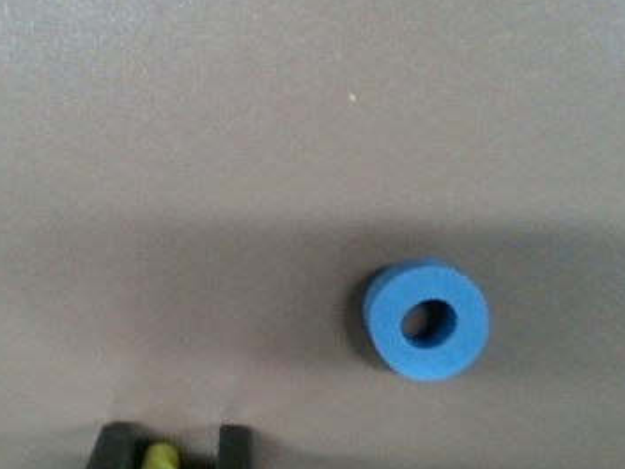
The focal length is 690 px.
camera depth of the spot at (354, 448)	16 cm
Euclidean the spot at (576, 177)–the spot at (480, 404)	5 cm
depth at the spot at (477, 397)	16 cm
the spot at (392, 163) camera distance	15 cm
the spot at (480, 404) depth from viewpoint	16 cm
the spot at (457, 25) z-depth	14 cm
